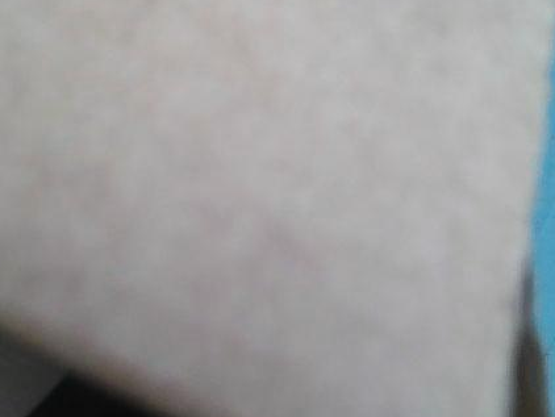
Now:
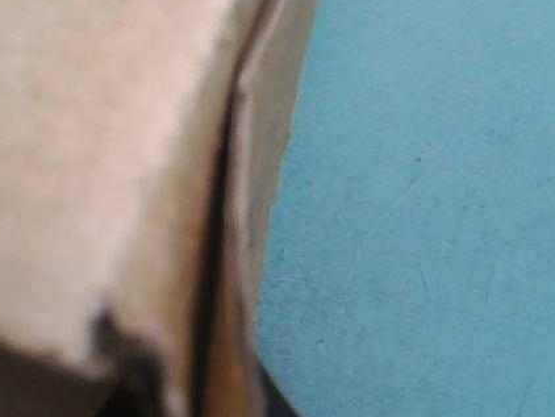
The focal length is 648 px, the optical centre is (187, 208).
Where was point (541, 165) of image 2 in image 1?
out of view
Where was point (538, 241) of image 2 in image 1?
out of view
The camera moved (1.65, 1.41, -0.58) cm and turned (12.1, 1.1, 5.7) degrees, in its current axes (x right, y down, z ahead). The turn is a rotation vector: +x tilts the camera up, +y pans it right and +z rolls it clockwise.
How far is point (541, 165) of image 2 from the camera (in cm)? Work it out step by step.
Match in image 1: out of view, so can't triangulate
Depth by eye ≈ 27.2 cm
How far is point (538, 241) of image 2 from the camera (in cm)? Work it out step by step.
Match in image 1: out of view, so can't triangulate
Depth by eye ≈ 25.6 cm
